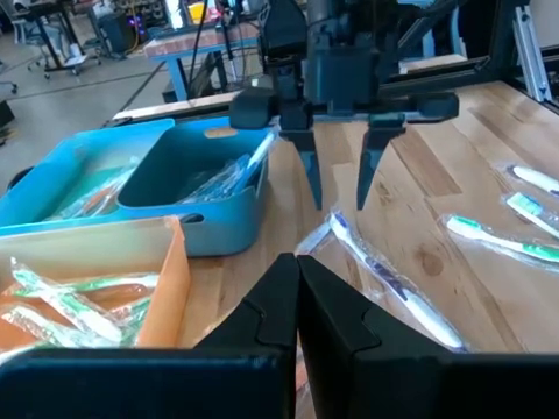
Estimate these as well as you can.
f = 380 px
Is the surface at <224, 233> or the surface at <425, 163> the nearer one?

the surface at <224, 233>

Going by depth from the camera, is the surface at <97, 87> the nearer one relative to the wrapper at <388, 279>? Yes or no?

no

which is nearer, the surface at <416, 235> or the surface at <184, 50>

the surface at <416, 235>

How far from the camera would you say the surface at <524, 133> is?

507 millimeters

How far is the wrapper at <388, 279> from the surface at <224, 233>?

158 millimeters

